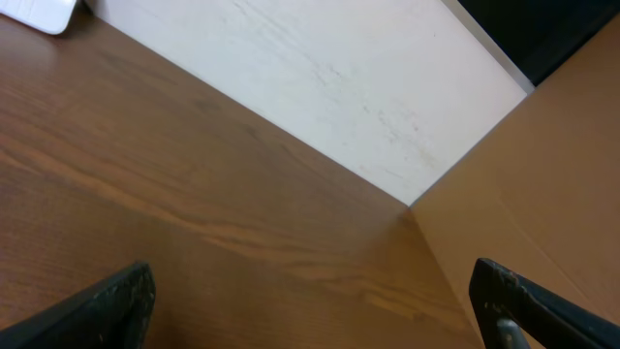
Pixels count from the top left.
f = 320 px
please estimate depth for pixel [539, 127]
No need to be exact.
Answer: 23 in
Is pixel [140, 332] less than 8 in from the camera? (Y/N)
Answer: Y
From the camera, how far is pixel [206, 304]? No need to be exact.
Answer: 10 in
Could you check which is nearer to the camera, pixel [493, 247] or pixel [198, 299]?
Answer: Pixel [198, 299]
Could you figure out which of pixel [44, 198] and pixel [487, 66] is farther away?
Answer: Pixel [487, 66]
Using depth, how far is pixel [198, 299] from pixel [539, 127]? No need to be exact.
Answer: 26 in
